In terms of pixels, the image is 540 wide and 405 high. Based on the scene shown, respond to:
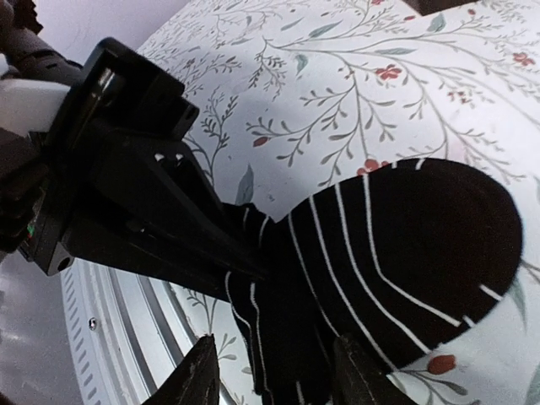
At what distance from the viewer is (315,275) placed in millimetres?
112

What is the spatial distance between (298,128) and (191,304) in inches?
4.61

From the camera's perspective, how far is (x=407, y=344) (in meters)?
0.085

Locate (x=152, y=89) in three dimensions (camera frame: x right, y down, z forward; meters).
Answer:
(-0.047, -0.044, 0.101)

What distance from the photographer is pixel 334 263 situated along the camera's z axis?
0.362ft

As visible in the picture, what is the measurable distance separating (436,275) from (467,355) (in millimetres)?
33

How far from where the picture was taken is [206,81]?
25.9cm

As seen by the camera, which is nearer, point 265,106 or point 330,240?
point 330,240

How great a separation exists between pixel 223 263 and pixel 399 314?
0.220 ft

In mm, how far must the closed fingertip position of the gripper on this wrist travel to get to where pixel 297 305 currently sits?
19

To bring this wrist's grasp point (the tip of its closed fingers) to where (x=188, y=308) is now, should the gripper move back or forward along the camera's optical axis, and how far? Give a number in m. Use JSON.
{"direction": "forward", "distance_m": 0.052}

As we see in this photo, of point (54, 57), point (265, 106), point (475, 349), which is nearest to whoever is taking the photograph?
point (475, 349)

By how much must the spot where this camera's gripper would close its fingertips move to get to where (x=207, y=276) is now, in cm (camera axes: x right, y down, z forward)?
(-2.6, -2.3, 1.4)

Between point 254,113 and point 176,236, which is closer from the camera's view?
point 176,236

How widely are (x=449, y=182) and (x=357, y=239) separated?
4.4cm

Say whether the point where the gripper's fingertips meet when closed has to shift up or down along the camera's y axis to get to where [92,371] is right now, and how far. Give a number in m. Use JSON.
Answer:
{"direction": "down", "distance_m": 0.073}

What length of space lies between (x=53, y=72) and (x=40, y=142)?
37mm

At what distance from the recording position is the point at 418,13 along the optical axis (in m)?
0.163

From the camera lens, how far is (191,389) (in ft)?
0.209

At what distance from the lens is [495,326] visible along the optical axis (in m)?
0.075

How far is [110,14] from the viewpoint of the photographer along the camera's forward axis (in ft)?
1.639

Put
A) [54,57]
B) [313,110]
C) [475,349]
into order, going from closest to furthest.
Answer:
[475,349], [54,57], [313,110]

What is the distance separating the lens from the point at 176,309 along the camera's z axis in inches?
5.90

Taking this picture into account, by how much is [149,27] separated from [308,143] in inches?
25.36

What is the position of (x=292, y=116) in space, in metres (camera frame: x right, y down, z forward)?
(0.013, -0.053, 0.175)

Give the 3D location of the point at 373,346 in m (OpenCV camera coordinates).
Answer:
(0.037, 0.053, 0.091)

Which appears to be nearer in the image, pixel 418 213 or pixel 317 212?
pixel 418 213
